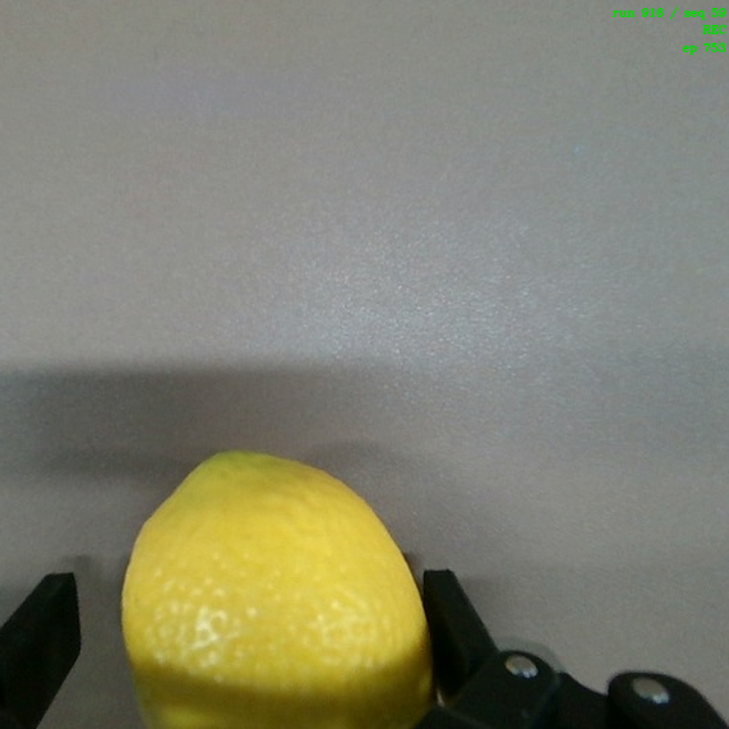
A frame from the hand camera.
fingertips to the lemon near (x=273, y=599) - 6 centimetres.
